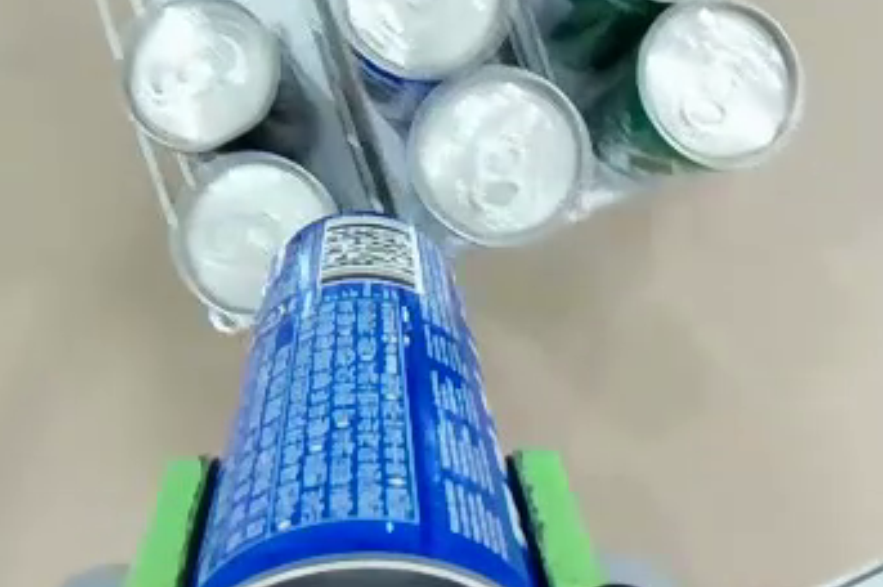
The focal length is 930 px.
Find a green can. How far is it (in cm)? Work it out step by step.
Location: (709, 93)
Edge pixels: (688, 4), (702, 169)
Size in the image = sqrt((702 - 688)^2 + (169 - 4)^2) = 166 px
Physical size: about 5.0 cm
Distance from the camera = focal length * physical size / size in the image = 930 * 5.0 / 166 = 28.0 cm
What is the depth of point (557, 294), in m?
0.405
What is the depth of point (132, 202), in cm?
41.5
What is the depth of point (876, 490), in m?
0.396
